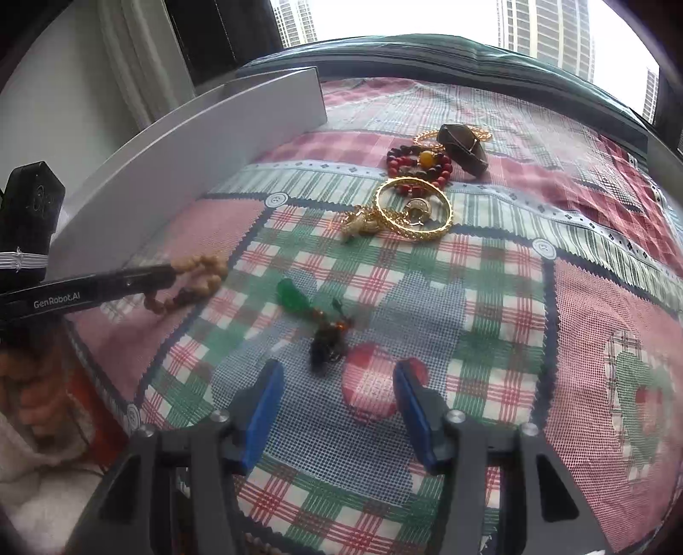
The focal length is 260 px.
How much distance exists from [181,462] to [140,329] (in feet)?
0.568

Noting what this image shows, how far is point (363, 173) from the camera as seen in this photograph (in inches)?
9.84

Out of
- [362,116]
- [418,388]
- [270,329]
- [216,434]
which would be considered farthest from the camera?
[362,116]

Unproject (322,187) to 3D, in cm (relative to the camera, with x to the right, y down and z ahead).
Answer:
(-1.5, -10.6, 24.5)

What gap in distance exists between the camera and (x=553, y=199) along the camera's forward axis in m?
0.187

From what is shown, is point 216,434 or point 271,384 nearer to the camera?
point 216,434

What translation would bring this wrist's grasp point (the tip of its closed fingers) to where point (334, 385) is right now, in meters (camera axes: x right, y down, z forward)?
(-0.002, 0.013, 0.008)

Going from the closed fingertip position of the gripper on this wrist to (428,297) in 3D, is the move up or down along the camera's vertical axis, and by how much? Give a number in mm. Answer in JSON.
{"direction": "up", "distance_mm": 35}

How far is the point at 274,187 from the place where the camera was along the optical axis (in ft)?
0.847

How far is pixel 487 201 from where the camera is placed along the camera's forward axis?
0.643 feet

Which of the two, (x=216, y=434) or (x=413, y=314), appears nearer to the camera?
(x=216, y=434)

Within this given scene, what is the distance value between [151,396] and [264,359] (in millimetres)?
95

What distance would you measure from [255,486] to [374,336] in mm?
111

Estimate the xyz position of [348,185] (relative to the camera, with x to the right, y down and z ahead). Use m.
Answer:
(0.011, -0.107, 0.242)

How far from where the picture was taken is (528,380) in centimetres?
11.7

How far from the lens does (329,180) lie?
25.0 centimetres

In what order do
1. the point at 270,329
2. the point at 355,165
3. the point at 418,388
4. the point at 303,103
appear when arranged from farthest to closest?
the point at 303,103, the point at 355,165, the point at 270,329, the point at 418,388

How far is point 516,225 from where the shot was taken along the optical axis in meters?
0.176

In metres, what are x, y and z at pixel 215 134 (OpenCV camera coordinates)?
(-0.148, -0.195, 0.252)

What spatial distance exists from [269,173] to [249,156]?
65 mm

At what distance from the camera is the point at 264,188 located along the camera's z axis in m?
0.261

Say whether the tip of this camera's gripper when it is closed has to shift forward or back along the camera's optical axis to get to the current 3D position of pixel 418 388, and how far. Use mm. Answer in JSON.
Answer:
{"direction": "back", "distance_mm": 35}

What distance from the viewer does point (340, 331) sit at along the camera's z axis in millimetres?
156

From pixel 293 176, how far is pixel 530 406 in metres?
0.292

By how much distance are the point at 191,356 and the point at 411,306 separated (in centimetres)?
15.1

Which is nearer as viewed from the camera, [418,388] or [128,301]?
[418,388]

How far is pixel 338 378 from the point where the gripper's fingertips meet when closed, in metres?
0.014
